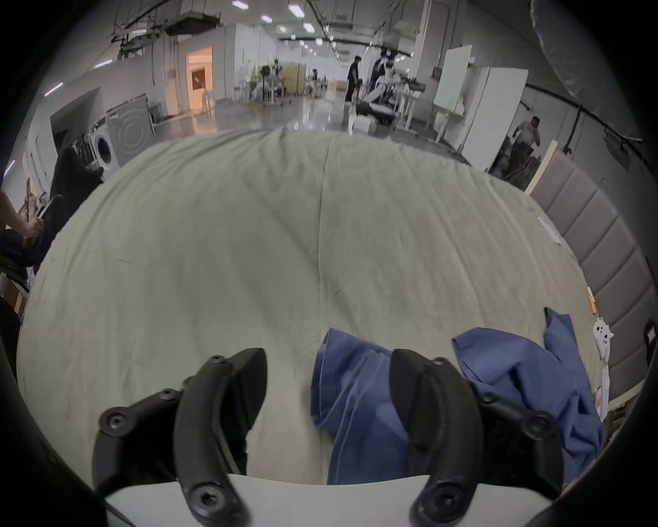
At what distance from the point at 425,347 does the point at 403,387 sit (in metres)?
0.119

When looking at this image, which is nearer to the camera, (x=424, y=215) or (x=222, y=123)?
(x=424, y=215)

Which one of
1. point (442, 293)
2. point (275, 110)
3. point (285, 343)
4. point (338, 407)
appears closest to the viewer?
point (338, 407)

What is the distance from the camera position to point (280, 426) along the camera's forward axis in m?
0.124

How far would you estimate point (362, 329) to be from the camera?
18.9 centimetres

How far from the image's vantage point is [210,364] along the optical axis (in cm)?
7.0

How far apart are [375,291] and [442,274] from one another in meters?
0.113

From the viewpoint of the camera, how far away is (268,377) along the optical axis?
0.149 metres

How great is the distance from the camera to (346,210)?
306 millimetres

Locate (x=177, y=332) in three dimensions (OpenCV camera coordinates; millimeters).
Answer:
(-157, 71, 155)

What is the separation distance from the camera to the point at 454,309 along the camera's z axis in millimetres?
214

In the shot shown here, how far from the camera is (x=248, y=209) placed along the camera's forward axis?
28.2 centimetres

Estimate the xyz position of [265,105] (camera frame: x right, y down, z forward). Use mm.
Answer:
(-1552, -3869, 3559)

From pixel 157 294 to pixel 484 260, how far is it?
500mm

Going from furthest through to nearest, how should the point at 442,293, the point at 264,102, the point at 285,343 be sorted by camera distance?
the point at 264,102 > the point at 442,293 > the point at 285,343

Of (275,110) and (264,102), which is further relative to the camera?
(264,102)

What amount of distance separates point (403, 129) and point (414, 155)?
3185 millimetres

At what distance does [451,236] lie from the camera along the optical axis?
0.998 feet

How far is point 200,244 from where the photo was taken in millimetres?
229

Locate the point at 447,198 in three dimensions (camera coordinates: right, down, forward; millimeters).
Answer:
(282, -158, 396)

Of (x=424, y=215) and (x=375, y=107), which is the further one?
(x=375, y=107)

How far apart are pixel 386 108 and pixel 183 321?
12.783 ft

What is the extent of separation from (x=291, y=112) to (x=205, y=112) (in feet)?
9.409
